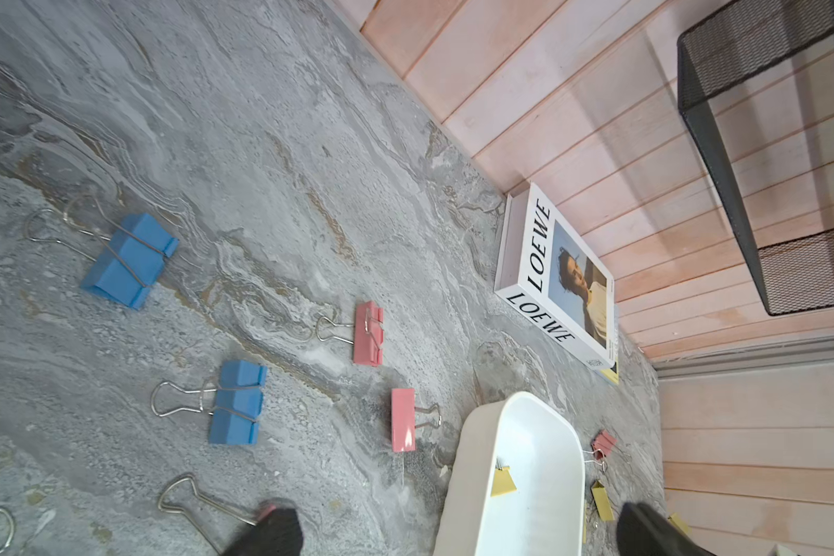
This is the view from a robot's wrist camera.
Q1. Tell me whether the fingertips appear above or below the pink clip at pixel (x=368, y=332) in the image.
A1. below

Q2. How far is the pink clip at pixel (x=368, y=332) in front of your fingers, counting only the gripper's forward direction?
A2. 19.7 cm

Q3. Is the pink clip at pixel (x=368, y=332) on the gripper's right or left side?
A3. left

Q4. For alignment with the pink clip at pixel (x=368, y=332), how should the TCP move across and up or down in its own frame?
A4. left: 7.6 cm / down: 5.5 cm

